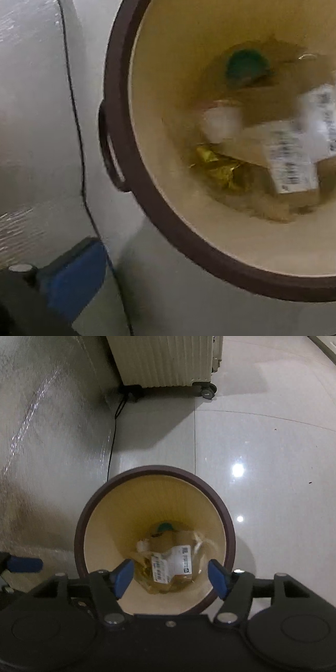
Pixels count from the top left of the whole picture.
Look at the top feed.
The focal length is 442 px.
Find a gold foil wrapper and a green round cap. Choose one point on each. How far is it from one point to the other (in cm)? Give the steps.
Gold foil wrapper: at (216, 172), depth ≈ 46.5 cm
Green round cap: at (246, 66), depth ≈ 47.6 cm
Gap across the image ≈ 11.9 cm
Depth gap = 47.6 - 46.5 = 1.1 cm
Straight-line distance = sqrt(gap across the image^2 + depth gap^2) = sqrt(11.9^2 + 1.1^2) = 12.0 cm
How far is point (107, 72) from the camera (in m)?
0.230
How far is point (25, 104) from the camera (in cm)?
33.7
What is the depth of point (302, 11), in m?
0.403
